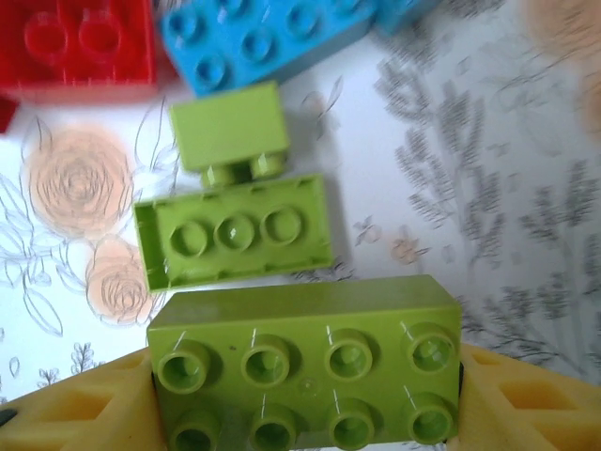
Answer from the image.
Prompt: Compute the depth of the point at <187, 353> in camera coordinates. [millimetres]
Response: 71 mm

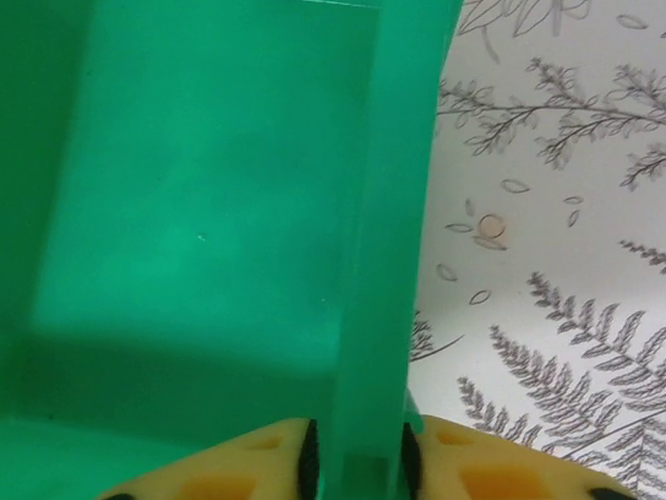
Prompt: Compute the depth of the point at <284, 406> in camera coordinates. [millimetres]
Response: 146 mm

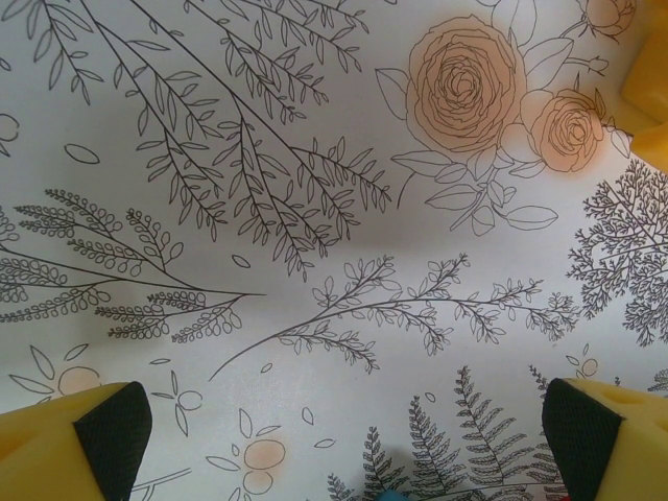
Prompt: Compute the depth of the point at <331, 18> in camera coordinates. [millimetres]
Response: 109 mm

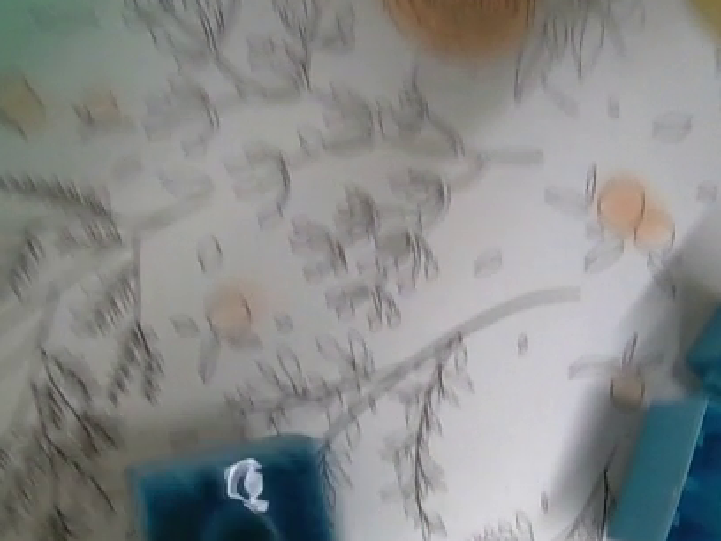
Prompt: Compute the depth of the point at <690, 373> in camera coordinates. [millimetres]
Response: 159 mm

